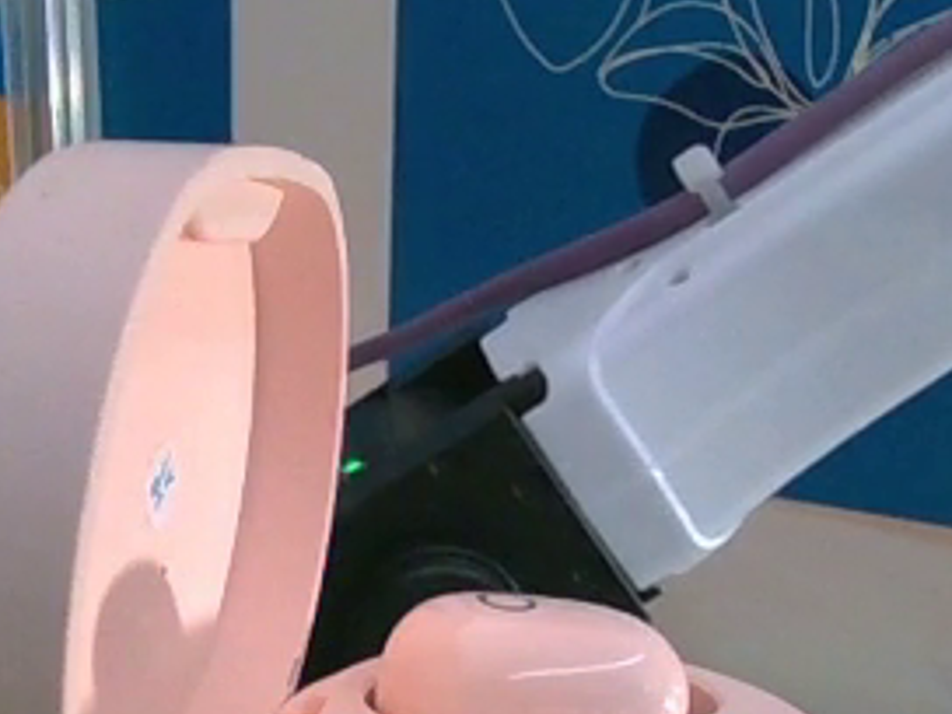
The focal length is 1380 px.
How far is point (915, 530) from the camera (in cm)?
76.1
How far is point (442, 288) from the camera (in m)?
0.828
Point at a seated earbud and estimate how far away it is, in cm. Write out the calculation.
Pixel: (530, 673)
Edge pixels: (372, 679), (687, 679)
Size in the image = 687 - 372 = 315 px
Actual size ≈ 2.2 cm
Distance = focal length · actual size / size in the image = 1380 · 2.2 / 315 = 9.6 cm
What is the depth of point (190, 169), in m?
0.080
